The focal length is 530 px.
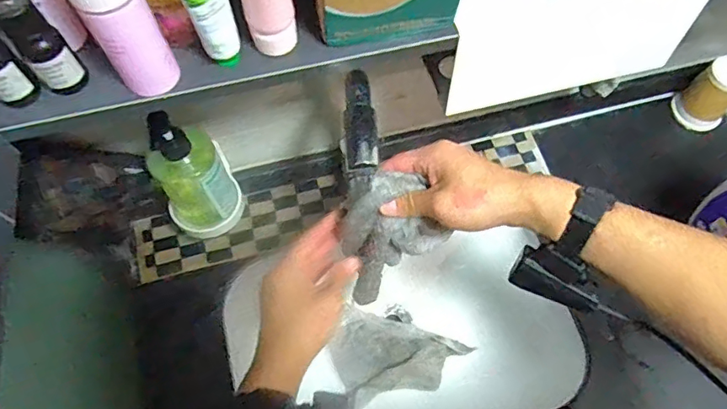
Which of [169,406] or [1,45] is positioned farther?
[169,406]

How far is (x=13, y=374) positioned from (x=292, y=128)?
1.240 feet

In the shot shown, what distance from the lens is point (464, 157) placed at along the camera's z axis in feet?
1.442

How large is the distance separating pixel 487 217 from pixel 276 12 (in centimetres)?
22.2

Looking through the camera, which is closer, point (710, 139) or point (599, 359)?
point (599, 359)

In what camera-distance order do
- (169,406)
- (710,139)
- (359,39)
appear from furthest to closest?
(710,139) > (169,406) > (359,39)

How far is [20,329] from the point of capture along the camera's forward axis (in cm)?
53.1

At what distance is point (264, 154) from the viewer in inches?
27.02

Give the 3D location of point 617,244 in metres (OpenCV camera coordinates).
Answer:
(0.188, 0.030, 0.382)

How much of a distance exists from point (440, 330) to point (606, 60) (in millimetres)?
449

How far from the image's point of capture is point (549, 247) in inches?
16.48

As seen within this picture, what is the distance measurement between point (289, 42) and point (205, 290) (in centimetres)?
40.0

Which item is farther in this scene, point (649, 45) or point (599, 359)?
point (599, 359)

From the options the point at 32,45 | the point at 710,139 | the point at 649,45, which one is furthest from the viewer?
the point at 710,139

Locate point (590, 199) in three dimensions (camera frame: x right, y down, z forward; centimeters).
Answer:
(17.5, -0.4, 39.9)

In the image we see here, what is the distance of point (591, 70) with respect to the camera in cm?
55.2

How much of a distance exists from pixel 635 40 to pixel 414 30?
0.251m

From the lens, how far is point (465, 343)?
0.773m

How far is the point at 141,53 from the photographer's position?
352 mm

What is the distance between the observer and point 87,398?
56.0cm

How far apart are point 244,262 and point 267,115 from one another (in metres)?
0.200

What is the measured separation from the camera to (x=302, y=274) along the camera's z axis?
504 mm

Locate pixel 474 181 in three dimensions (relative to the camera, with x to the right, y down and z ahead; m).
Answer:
(0.092, -0.019, 0.431)
